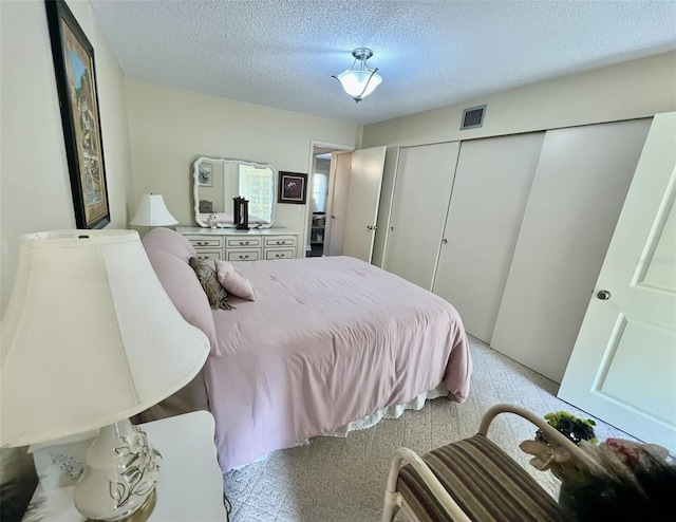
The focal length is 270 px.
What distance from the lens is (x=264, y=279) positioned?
214 centimetres

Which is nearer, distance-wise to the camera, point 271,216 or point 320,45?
point 320,45

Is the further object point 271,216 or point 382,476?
point 271,216

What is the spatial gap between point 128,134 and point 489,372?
438 cm

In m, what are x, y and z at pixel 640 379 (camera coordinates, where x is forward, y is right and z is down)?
(1.75, 1.95, 0.77)

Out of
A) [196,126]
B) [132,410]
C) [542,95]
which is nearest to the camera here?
[132,410]

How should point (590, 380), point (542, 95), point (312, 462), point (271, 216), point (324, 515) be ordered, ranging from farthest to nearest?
point (271, 216)
point (542, 95)
point (590, 380)
point (312, 462)
point (324, 515)

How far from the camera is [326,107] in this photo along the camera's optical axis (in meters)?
3.47

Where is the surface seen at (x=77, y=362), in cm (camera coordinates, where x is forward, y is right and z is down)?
(43, -41, 16)

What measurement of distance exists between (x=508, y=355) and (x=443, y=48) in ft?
8.74

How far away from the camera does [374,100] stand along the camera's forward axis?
10.1 feet

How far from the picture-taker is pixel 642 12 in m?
1.40

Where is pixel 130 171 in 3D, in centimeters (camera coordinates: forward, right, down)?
(301, -231, -99)

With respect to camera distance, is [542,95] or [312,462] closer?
[312,462]

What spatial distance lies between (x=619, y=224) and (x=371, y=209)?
2715 mm

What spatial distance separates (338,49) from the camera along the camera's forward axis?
2002 millimetres

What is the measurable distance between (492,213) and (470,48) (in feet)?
4.88

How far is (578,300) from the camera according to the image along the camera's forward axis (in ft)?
7.12

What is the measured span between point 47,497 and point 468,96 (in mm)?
3652

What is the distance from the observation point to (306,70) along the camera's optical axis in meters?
2.40

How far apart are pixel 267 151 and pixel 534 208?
3.21m

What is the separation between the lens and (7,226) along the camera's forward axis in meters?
0.67

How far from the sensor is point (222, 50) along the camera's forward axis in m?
2.16
